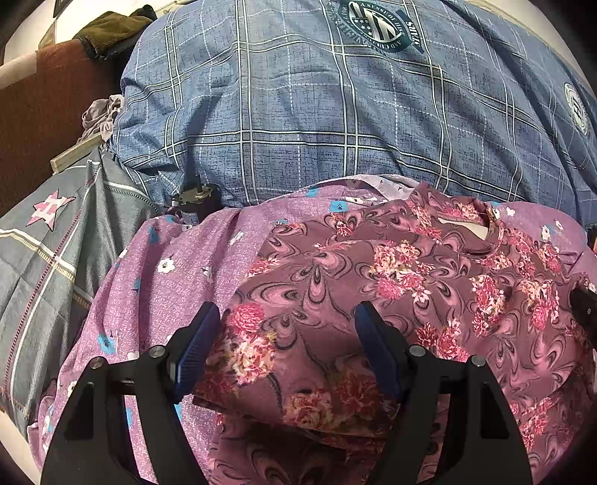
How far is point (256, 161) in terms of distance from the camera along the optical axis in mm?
294

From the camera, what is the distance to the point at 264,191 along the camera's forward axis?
0.311 meters

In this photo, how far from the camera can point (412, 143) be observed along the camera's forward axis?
0.245m

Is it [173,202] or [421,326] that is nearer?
[421,326]

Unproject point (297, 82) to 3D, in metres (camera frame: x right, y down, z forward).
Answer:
(0.011, -0.207, 0.240)

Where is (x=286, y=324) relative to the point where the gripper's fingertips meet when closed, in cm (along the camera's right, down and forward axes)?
(-0.2, 0.8, -1.2)

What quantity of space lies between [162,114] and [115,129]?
0.142 metres

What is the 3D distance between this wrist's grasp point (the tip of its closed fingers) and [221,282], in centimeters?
10.6

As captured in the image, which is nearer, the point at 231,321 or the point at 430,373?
the point at 430,373

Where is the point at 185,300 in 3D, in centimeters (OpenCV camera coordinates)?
(-9.8, 5.3, 19.6)

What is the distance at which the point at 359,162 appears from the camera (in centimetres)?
26.9

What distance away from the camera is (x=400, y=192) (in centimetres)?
26.2

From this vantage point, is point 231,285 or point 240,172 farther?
point 240,172

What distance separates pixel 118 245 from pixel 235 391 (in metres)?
0.268

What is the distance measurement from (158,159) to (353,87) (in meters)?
0.312

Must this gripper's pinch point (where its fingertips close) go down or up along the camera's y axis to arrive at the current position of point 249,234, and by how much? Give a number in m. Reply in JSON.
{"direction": "up", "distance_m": 0.047}

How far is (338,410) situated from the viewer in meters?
0.083

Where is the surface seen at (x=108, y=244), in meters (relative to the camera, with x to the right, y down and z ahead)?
(-0.242, 0.001, 0.236)

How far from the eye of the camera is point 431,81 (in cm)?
20.2

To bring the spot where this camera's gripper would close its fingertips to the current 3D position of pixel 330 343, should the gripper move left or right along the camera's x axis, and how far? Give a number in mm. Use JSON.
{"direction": "right", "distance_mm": 21}

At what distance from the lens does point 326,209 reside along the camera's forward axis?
0.883ft

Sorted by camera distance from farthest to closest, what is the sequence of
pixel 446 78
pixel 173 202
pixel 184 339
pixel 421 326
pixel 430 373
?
pixel 173 202, pixel 446 78, pixel 421 326, pixel 184 339, pixel 430 373

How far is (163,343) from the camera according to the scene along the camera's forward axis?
0.529 feet

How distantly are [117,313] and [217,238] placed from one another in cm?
14.8

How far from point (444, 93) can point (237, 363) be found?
365mm

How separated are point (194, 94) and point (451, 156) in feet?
1.262

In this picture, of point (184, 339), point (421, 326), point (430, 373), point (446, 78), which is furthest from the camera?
point (446, 78)
